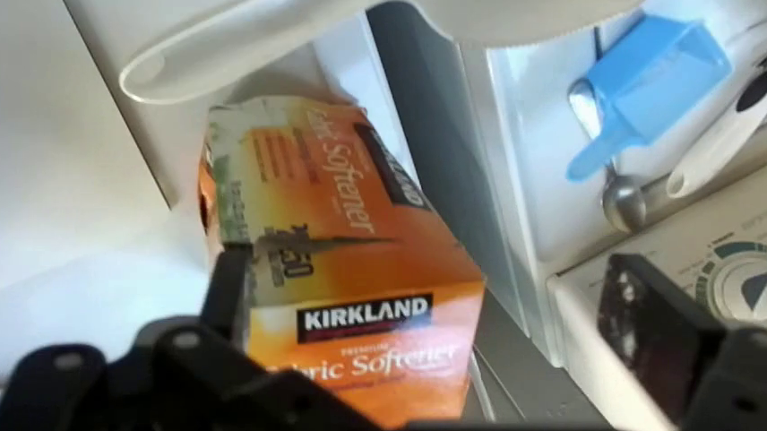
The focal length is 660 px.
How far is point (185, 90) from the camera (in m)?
0.290
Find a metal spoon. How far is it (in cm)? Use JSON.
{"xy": [623, 199], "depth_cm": 53.2}
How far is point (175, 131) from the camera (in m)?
0.393
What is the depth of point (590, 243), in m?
0.568
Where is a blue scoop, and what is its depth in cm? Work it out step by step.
Position in the image: (663, 67)
Edge pixels: (598, 60), (663, 133)
Size in the image = √((663 − 598)² + (133 − 60)²) = 98 px
Actual size ≈ 6.8 cm
Distance = focal length × actual size ÷ size in the image = 660 × 6.8 ÷ 98 = 45.8 cm
